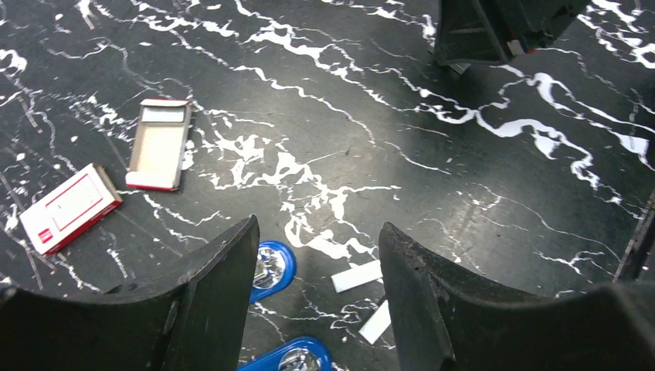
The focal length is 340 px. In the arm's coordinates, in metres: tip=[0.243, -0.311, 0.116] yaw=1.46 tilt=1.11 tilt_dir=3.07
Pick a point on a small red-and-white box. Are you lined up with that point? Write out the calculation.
Small red-and-white box: pixel (80, 201)
Where the gripper would land, going straight down: (327, 244)
Offset right in the image ≈ -0.192 m
Offset up in the image ≈ 0.032 m
Image right, in the arm's axes = (cos(yaw), sin(yaw)) = (cos(1.46), sin(1.46)) = (0.111, 0.994)
Image up, in the arm's axes = (-sin(yaw), cos(yaw)) = (-0.994, 0.111)
Move = offset right · image right + offset up · image up = -0.192 · (0.111, 0.994) + 0.032 · (-0.994, 0.111) = (-0.053, -0.187) m
New position = tip + move = (0.243, -0.311) + (-0.053, -0.187) = (0.190, -0.498) m
Distance to move = √((-0.053)² + (-0.187)²) = 0.194 m
Lined up (within 0.02 m)? 0.194 ≥ 0.02, so no
